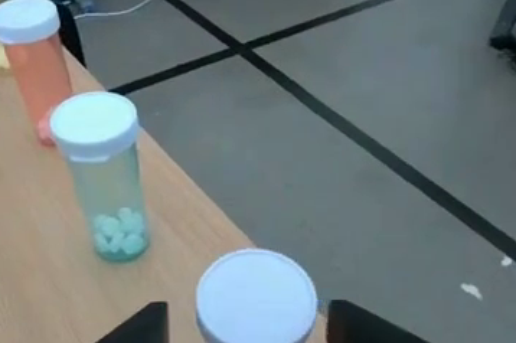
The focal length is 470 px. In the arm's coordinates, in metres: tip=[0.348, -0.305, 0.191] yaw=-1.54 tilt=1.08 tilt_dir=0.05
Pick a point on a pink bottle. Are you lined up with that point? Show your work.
Pink bottle: pixel (252, 336)
Where the gripper would land if it went straight down: (247, 318)
Gap right in the picture ≈ 0.000 m
Gap up in the picture ≈ -0.010 m
Picture right, in the arm's axes = (cos(yaw), sin(yaw)) = (cos(-1.54), sin(-1.54)) = (0.031, -1.000)
Picture up, in the arm's axes = (-sin(yaw), cos(yaw)) = (1.000, 0.031)
Move = gap right × picture right + gap up × picture up = 0.000 × (0.031, -1.000) + (-0.010) × (1.000, 0.031) = (-0.010, 0.000) m
Goal = tip + move = (0.348, -0.305) + (-0.010, 0.000) = (0.338, -0.305) m
Distance to move = √((-0.010)² + 0.000²) = 0.010 m
Lined up (within 0.02 m)? 0.010 < 0.02, so yes
